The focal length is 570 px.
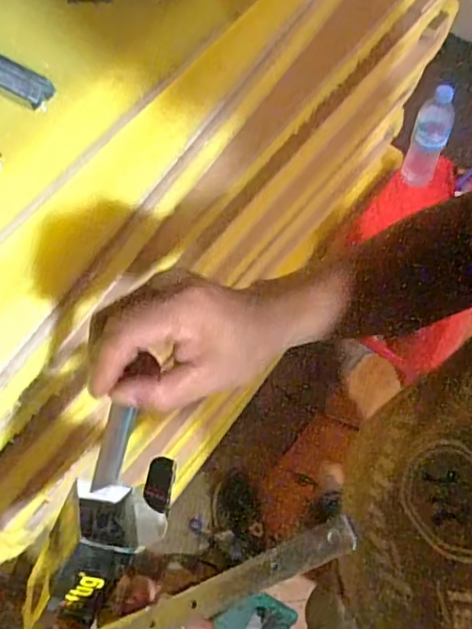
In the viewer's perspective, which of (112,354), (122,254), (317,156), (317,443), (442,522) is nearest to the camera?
(112,354)

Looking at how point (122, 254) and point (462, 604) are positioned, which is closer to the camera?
point (462, 604)

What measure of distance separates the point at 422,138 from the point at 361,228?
0.212 m

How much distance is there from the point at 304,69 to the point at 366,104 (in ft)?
0.515

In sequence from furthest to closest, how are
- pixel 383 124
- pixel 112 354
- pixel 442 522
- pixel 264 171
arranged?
pixel 383 124 → pixel 264 171 → pixel 442 522 → pixel 112 354

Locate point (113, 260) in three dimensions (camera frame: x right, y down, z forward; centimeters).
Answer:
(-10.3, -4.5, 50.6)

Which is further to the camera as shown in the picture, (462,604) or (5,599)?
(5,599)

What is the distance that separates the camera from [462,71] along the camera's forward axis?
1628 millimetres

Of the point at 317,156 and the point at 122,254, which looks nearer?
the point at 122,254

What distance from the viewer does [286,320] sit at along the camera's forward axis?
1.183 feet

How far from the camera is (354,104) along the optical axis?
31.17 inches

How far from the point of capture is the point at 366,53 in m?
0.716

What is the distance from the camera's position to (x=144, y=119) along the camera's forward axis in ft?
1.505

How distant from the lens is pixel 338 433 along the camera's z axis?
0.450 metres

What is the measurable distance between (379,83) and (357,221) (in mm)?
372

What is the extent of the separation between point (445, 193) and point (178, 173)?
2.771 ft

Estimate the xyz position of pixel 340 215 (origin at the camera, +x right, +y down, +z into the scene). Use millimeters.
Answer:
(218, -203, 1175)

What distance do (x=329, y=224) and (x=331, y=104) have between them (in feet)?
1.549

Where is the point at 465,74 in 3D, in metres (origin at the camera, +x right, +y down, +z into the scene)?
(0.663, -0.686, 1.629)

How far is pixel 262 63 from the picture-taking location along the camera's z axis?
1.823 ft

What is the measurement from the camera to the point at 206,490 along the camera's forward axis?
0.447 meters

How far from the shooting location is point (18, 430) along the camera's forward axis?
0.539m

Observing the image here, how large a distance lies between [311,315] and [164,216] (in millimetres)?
212
